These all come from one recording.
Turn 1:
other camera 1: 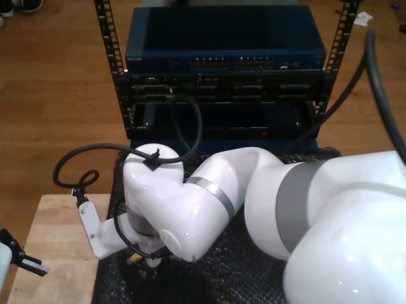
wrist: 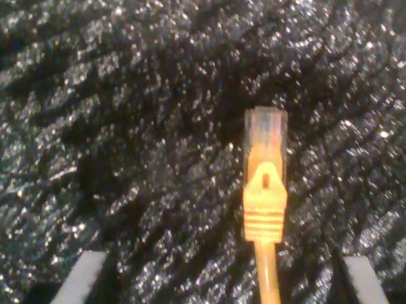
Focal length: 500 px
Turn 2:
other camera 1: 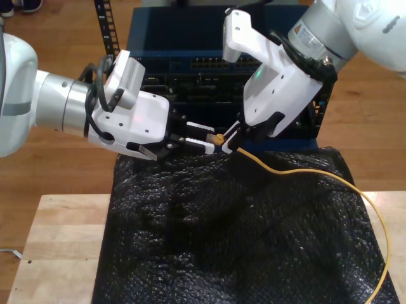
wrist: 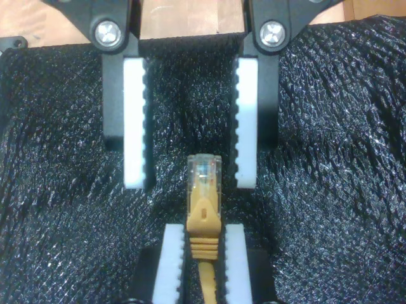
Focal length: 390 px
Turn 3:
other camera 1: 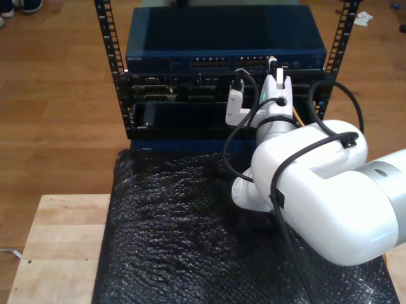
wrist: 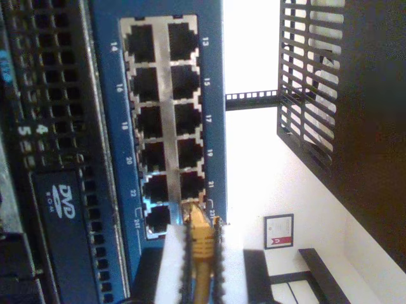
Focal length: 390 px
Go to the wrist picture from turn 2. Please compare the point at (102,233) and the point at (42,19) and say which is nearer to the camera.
point at (102,233)

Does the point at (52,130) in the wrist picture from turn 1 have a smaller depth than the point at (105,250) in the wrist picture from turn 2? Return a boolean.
True

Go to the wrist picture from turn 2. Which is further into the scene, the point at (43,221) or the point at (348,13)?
point at (348,13)

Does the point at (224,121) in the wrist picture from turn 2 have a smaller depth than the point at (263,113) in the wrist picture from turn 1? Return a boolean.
False

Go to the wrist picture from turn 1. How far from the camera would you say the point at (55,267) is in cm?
15.6

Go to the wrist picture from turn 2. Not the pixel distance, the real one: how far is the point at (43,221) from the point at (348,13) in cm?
49.1

